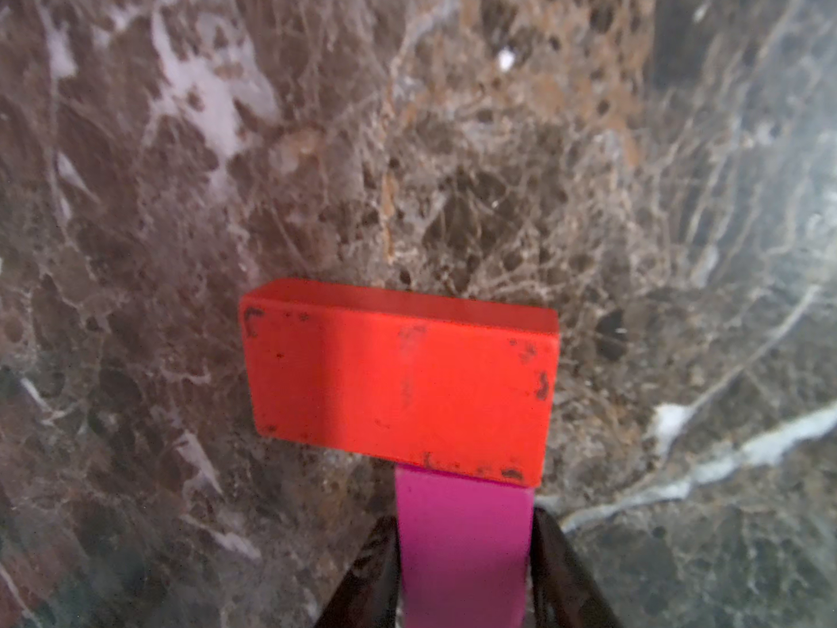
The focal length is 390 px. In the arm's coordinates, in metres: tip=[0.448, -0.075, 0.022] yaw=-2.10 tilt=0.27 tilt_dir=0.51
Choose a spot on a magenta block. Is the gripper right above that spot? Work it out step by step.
Magenta block: pixel (462, 573)
Going straight down, the gripper lands at: (464, 535)
Offset right in the image ≈ 0.001 m
Offset up in the image ≈ 0.000 m
Image right, in the arm's axes = (cos(yaw), sin(yaw)) = (cos(-2.10), sin(-2.10)) = (-0.505, -0.863)
Image up, in the arm's axes = (-sin(yaw), cos(yaw)) = (0.863, -0.505)
Move = offset right × image right + offset up × image up = 0.001 × (-0.505, -0.863) + 0.000 × (0.863, -0.505) = (-0.001, -0.001) m
Target = tip + move = (0.448, -0.075) + (-0.001, -0.001) = (0.447, -0.076) m
Distance to move = √((-0.001)² + (-0.001)²) = 0.001 m
Lined up (within 0.02 m)? 0.001 < 0.02, so yes
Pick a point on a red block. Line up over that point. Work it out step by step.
Red block: pixel (398, 376)
Going straight down, the gripper lands at: (464, 535)
Offset right in the image ≈ -0.011 m
Offset up in the image ≈ 0.045 m
Image right, in the arm's axes = (cos(yaw), sin(yaw)) = (cos(-2.10), sin(-2.10)) = (-0.505, -0.863)
Image up, in the arm's axes = (-sin(yaw), cos(yaw)) = (0.863, -0.505)
Move = offset right × image right + offset up × image up = -0.011 × (-0.505, -0.863) + 0.045 × (0.863, -0.505) = (0.044, -0.013) m
Target = tip + move = (0.448, -0.075) + (0.044, -0.013) = (0.492, -0.088) m
Distance to move = √(0.044² + (-0.013)²) = 0.046 m
Lined up already (within 0.02 m)? 0.046 ≥ 0.02, so no
